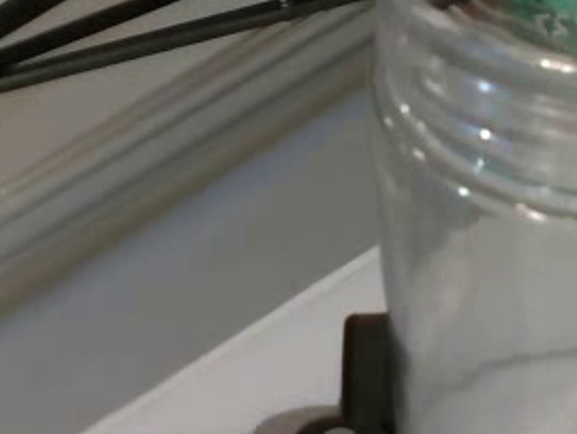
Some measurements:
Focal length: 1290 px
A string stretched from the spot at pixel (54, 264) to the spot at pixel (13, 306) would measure 49 mm.
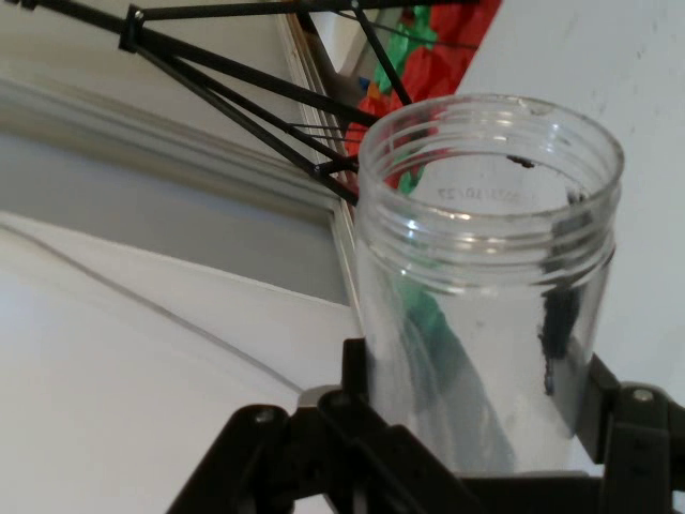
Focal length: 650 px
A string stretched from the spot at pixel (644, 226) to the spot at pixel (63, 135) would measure 887 mm.
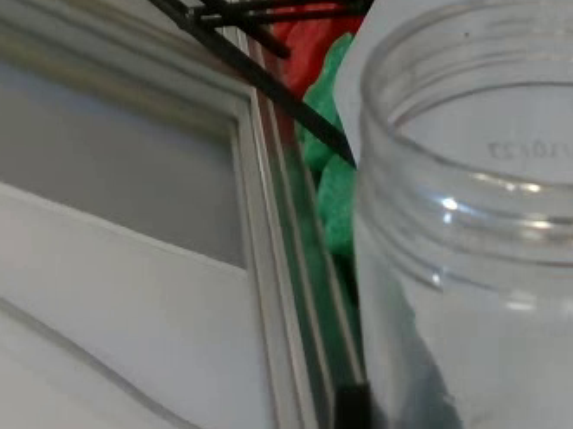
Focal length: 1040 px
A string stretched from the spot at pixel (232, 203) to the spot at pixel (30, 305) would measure 312 mm.
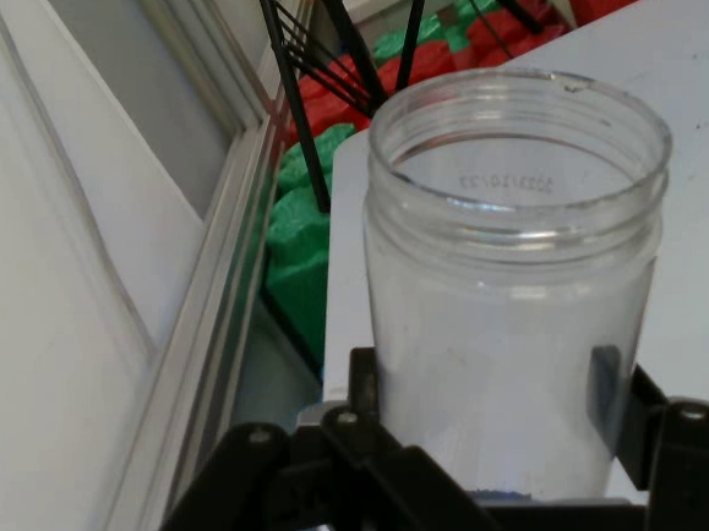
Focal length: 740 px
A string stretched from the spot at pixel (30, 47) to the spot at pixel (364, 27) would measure 689 mm.
